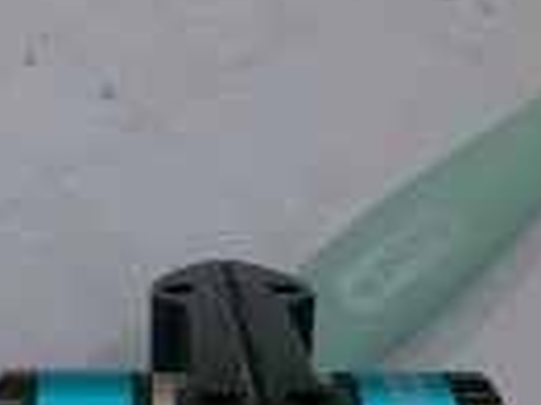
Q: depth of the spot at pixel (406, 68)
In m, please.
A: about 0.167 m
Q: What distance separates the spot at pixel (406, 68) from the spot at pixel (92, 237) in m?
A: about 0.068 m
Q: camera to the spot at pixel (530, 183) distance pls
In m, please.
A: about 0.154 m
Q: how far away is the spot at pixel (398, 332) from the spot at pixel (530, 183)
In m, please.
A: about 0.045 m
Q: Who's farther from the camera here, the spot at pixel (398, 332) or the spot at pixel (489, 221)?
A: the spot at pixel (489, 221)
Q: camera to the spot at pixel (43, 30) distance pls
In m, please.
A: about 0.152 m
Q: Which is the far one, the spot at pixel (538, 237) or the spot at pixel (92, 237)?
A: the spot at pixel (538, 237)
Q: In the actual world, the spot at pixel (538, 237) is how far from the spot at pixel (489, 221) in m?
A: about 0.009 m
